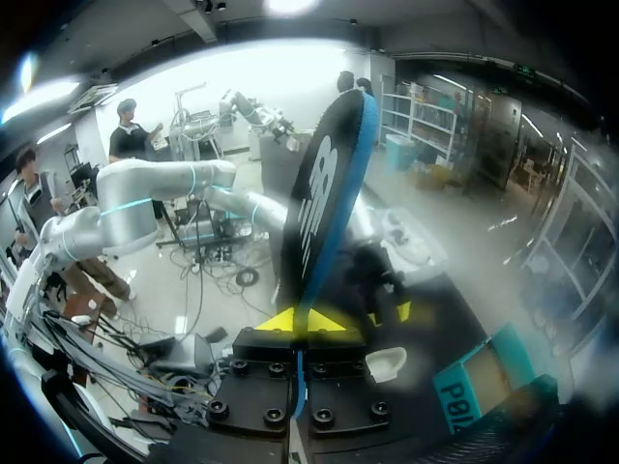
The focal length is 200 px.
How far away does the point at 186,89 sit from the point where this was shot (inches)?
52.1 inches
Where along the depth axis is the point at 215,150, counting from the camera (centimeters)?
385.3 centimeters
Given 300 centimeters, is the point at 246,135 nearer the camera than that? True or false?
false
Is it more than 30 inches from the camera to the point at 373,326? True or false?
false
